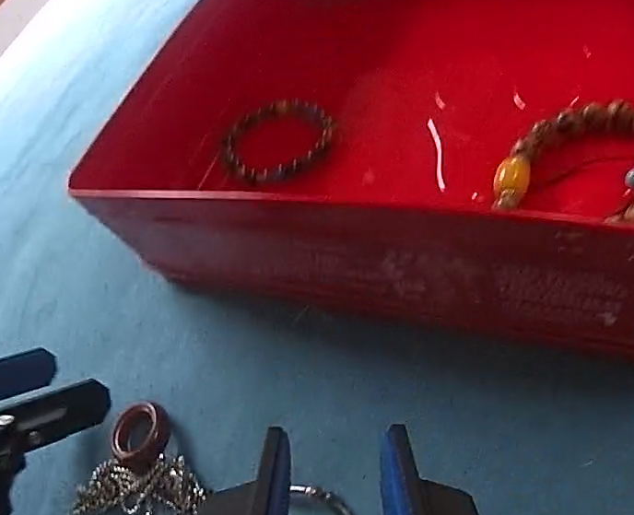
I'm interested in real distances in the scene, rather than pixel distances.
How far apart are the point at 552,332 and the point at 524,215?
2.11 inches

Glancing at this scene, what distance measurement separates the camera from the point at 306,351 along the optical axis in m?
0.207

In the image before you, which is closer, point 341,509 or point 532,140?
point 341,509

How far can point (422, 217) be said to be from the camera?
0.134m

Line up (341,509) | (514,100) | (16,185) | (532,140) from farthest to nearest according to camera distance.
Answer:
(16,185) → (514,100) → (532,140) → (341,509)

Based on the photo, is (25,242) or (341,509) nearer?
(341,509)

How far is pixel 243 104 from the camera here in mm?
305

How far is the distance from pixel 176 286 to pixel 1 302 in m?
0.159

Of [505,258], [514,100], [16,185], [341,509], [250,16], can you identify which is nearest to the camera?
[505,258]

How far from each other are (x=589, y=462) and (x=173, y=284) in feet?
0.630

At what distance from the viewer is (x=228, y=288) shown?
234 mm

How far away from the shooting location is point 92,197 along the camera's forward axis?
0.682 feet

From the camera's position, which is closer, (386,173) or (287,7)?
(386,173)

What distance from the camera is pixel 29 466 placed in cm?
24.0

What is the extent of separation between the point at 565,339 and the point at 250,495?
106 mm

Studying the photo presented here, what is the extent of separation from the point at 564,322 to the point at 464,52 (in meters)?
0.165

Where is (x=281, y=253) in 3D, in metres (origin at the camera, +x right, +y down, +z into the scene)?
(-0.011, -0.001, 0.183)

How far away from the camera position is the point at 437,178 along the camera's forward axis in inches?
8.78

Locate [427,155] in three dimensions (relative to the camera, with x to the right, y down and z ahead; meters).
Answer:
(0.046, -0.043, 0.233)

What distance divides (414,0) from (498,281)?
0.226 meters

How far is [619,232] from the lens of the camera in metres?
0.106

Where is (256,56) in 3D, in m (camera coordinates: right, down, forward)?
(-0.035, -0.117, 0.313)

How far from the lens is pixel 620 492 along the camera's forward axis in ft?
0.435
